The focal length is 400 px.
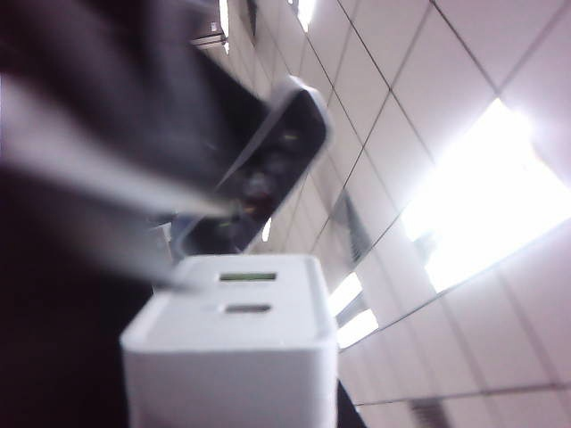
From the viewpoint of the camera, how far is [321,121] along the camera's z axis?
143 mm

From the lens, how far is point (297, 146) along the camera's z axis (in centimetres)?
14.4

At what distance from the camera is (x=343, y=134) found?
313.0cm

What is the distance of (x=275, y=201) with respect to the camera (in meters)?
0.150

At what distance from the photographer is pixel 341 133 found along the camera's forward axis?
3.163m

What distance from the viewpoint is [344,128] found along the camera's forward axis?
121.53 inches

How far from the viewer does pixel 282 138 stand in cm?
14.2

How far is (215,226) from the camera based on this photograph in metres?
0.147

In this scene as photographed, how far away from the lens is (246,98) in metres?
0.135
